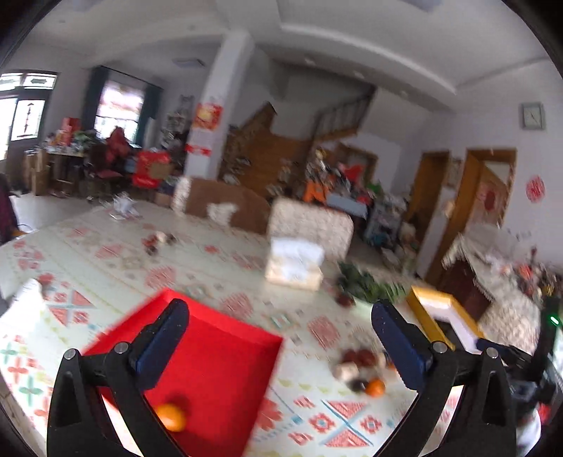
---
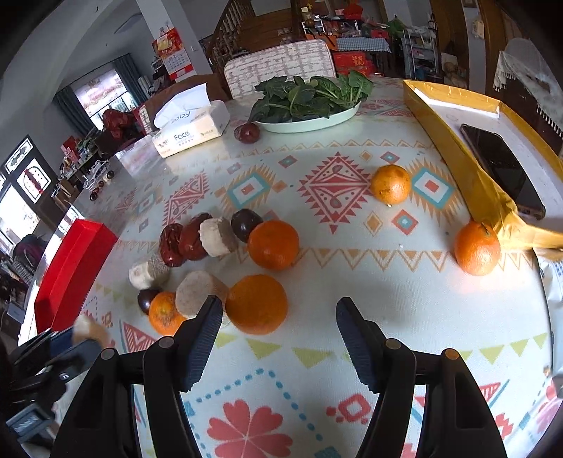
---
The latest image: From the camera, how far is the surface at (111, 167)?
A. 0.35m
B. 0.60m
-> B. 0.60m
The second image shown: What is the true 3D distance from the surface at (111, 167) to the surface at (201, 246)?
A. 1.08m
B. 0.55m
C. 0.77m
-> C. 0.77m
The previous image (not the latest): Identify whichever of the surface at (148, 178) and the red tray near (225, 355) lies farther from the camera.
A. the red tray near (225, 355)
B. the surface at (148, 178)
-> B. the surface at (148, 178)
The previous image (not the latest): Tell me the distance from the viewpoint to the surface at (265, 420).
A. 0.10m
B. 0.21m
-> B. 0.21m
